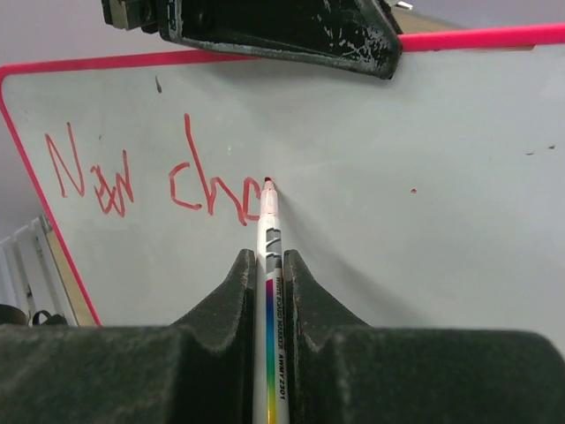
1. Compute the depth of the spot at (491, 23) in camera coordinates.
Approximately 24.1 inches.
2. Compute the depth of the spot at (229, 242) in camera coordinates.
Approximately 8.8 inches.
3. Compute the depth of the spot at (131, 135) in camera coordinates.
Approximately 8.5 inches.
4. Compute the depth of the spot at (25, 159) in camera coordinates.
Approximately 10.6 inches.
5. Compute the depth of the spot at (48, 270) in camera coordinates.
Approximately 20.4 inches.
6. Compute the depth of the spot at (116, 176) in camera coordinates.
Approximately 9.4 inches.
